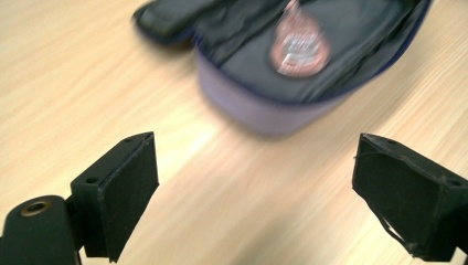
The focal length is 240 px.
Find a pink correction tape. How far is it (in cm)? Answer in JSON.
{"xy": [301, 48], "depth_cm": 21.8}
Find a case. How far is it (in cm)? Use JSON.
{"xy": [384, 19], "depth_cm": 22.6}
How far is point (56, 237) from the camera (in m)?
0.05
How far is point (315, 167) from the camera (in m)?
0.17
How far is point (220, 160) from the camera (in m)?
0.18
